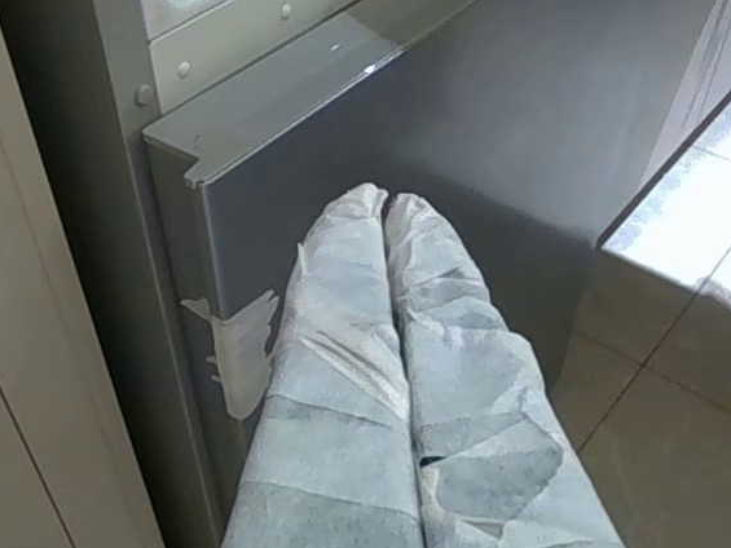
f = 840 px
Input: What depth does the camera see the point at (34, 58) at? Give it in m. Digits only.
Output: 0.429
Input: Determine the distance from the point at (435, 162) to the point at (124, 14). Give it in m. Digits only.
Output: 0.275
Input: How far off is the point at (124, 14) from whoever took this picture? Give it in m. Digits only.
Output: 0.401
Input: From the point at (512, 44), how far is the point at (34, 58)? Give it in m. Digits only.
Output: 0.357
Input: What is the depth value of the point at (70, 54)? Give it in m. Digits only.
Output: 0.414
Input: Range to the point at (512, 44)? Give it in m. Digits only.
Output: 0.639
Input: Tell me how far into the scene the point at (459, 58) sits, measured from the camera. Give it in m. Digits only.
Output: 0.576
